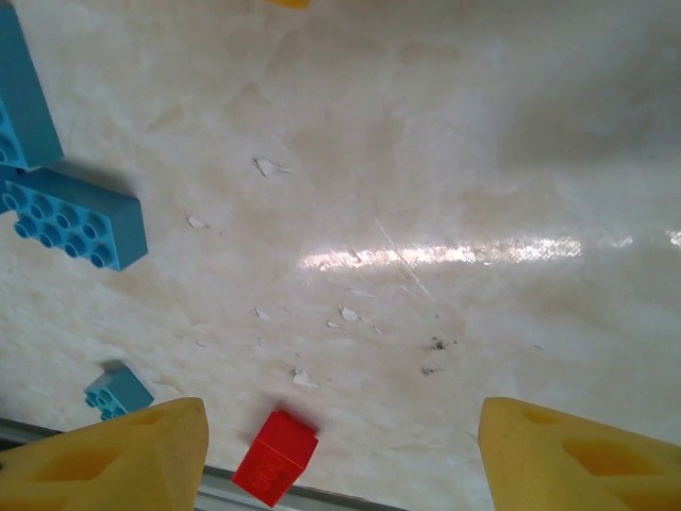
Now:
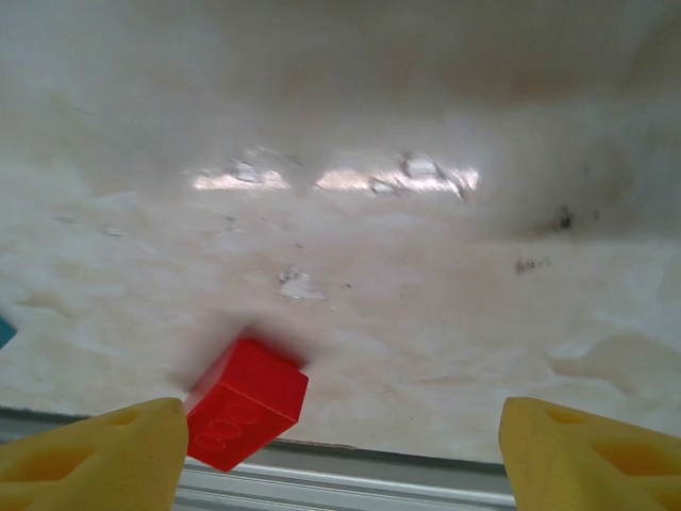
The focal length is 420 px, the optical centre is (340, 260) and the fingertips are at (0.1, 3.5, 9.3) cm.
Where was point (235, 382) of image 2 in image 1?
[266, 439]
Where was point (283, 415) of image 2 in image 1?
[295, 464]
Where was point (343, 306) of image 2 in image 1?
[330, 392]
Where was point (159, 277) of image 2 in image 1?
[226, 370]
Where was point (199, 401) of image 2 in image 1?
[248, 451]
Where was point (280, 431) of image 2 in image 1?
[297, 476]
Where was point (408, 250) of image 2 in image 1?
[356, 359]
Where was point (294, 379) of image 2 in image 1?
[306, 440]
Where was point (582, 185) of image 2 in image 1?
[440, 325]
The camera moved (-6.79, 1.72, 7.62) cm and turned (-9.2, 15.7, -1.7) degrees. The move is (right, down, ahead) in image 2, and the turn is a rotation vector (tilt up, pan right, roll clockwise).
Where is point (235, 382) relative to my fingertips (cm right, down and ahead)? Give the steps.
In image 1: (266, 439)
Lens distortion: small
With the camera's turn undone = (266, 439) rotated by (9.2, -15.7, 1.7) degrees = (141, 372)
Parallax in x = 141 - 235 = -94 px
Pixels from centre = 141 - 340 = -199 px
Depth = (focal length * move right - pixels from centre * move ahead) / parallax = (420 * (-6.79) - (-199) * 7.62) / (-94) = (-2851.8 - (-1516.38)) / (-94) = -1335.42 / (-94) = 14.2 cm
Right of the camera = (x - centre x) * depth / focal length = (235 - 340) * 14.2 / 420 = -3.5 cm
Down from the camera = (y - centre y) * depth / focal length = (382 - 260) * 14.2 / 420 = 4.1 cm
Offset = (right, down, depth) - fingertips = (-3.5, 4.1, 14.2) - (0.1, 3.5, 9.3) = (-3.6, 0.6, 4.9) cm
Between the fingers? no
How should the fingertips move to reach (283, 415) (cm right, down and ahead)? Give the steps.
In image 1: (295, 464)
Lens distortion: small
With the camera's turn undone = (295, 464) rotated by (9.2, -15.7, 1.7) degrees = (173, 394)
Parallax in x = 173 - 283 = -110 px
Pixels from centre = 173 - 340 = -167 px
Depth = (focal length * move right - pixels from centre * move ahead) / parallax = (420 * (-6.79) - (-167) * 7.62) / (-110) = (-2851.8 - (-1272.54)) / (-110) = -1579.26 / (-110) = 14.4 cm
Right of the camera = (x - centre x) * depth / focal length = (283 - 340) * 14.4 / 420 = -2.0 cm
Down from the camera = (y - centre y) * depth / focal length = (415 - 260) * 14.4 / 420 = 5.3 cm
Offset = (right, down, depth) - fingertips = (-2.0, 5.3, 14.4) - (0.1, 3.5, 9.3) = (-2.1, 1.8, 5.1) cm
Between the fingers? no
